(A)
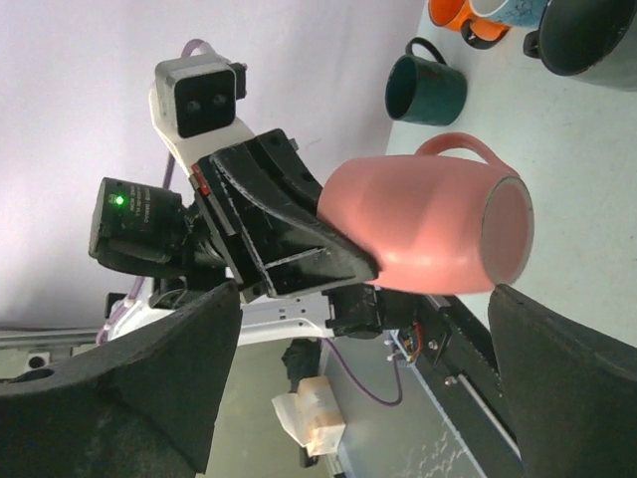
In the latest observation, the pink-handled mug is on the right.
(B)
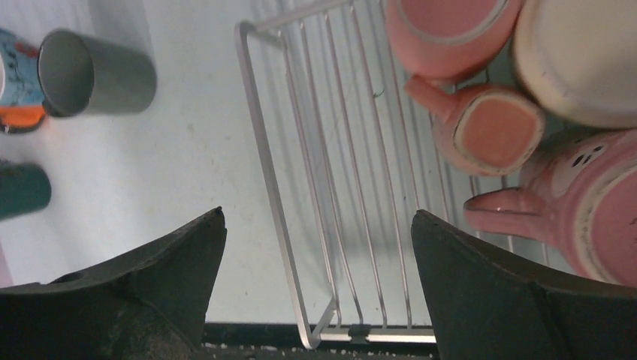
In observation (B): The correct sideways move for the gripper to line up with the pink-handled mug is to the right.
